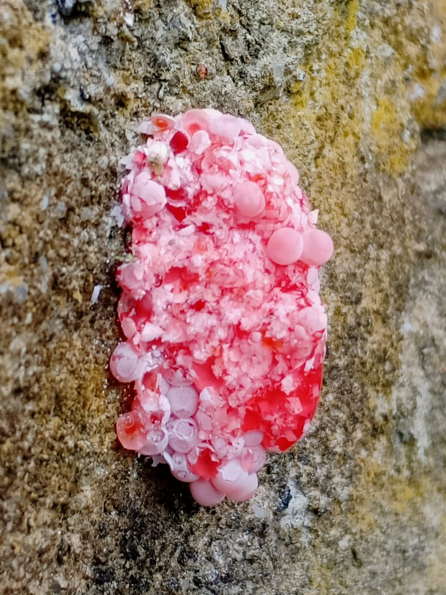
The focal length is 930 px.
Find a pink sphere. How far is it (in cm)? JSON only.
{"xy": [248, 199], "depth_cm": 6.4}
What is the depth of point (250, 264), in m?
0.066
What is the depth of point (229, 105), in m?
0.075
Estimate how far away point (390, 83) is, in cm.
9.1
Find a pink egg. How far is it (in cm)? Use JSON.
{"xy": [146, 196], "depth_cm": 6.3}
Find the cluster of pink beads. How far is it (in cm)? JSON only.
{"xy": [217, 303], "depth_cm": 6.5}
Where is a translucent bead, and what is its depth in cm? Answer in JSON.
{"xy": [285, 246], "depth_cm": 6.5}
